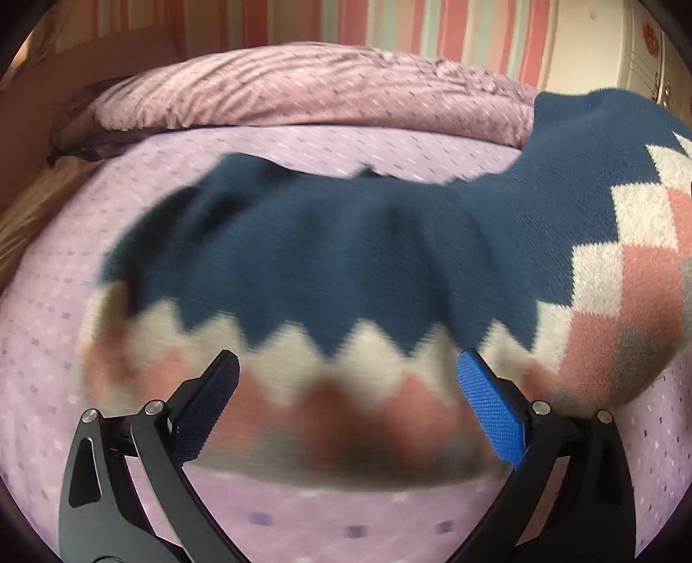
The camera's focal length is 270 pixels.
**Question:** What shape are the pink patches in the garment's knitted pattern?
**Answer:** Diamonds

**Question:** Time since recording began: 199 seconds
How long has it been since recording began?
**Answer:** 199 seconds

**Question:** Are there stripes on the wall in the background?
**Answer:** Yes, there are.

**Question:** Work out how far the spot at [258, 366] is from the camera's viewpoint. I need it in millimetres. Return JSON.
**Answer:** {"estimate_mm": 133}

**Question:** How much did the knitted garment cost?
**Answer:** The photo can't tell us what it cost.

